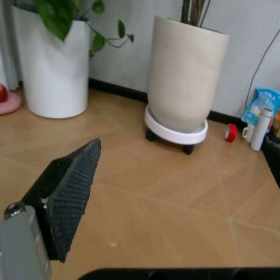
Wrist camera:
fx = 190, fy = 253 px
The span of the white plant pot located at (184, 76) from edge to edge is 0.364 m.
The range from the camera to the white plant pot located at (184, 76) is 0.941 m.
